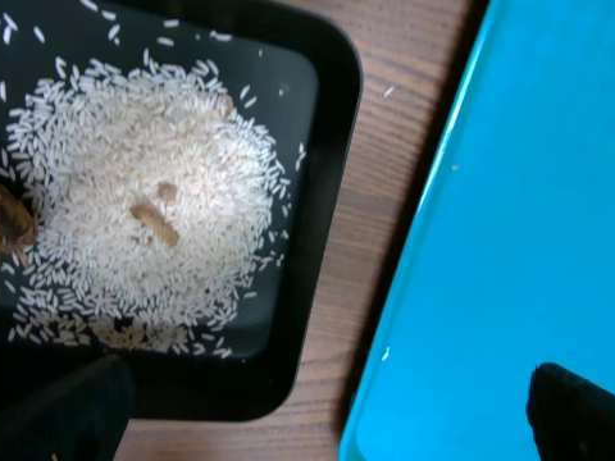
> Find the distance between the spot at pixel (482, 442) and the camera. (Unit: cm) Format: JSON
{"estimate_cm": 28.9}
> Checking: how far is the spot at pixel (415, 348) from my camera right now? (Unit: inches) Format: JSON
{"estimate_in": 10.1}
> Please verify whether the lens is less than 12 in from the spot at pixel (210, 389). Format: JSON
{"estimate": true}
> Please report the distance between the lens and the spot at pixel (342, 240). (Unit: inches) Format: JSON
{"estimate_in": 9.1}
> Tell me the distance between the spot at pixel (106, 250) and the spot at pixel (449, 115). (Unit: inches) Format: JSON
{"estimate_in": 7.2}
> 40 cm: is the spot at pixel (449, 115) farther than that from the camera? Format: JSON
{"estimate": false}
